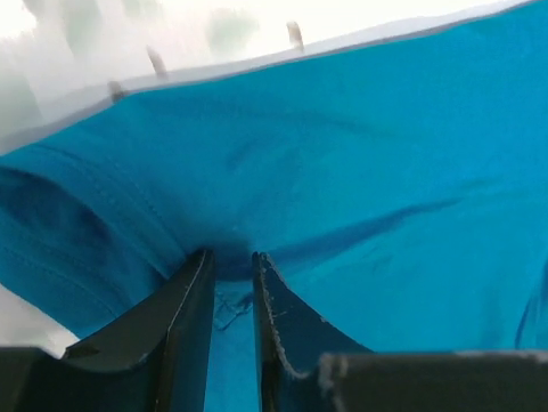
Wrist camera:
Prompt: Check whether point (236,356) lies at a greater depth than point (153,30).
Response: yes

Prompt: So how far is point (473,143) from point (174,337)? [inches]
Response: approx. 5.5 inches

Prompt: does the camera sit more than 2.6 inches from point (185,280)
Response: yes

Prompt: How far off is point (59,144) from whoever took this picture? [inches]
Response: approx. 4.6 inches

